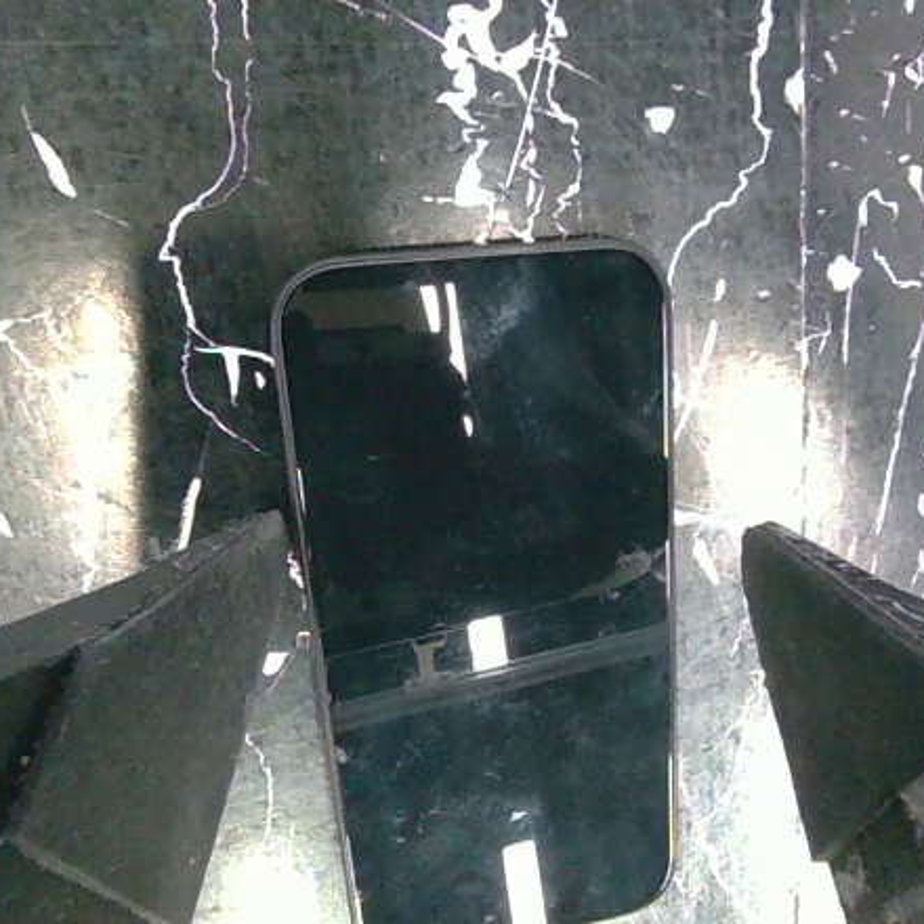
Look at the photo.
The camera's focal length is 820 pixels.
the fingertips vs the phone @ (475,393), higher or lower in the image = lower
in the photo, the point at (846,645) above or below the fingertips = below
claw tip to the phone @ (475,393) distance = 1.0 inches
